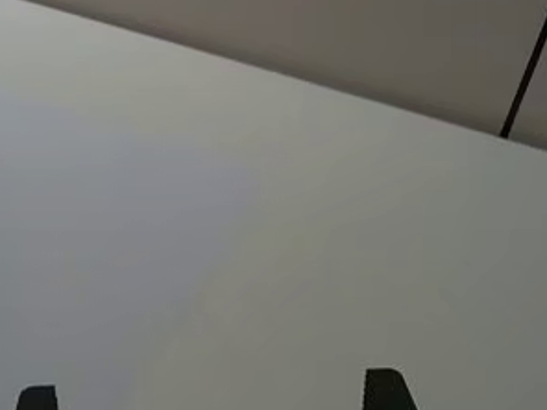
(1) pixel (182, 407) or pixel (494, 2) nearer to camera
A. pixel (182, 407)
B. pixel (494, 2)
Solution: A. pixel (182, 407)
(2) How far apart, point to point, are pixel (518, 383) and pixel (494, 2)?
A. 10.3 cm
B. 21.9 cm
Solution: B. 21.9 cm
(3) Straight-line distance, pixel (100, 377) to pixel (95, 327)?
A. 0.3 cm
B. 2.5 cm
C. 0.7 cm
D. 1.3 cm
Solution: B. 2.5 cm
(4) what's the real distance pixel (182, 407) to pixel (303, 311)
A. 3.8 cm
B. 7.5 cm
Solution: B. 7.5 cm
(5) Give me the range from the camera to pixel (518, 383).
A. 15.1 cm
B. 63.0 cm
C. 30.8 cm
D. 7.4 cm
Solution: C. 30.8 cm
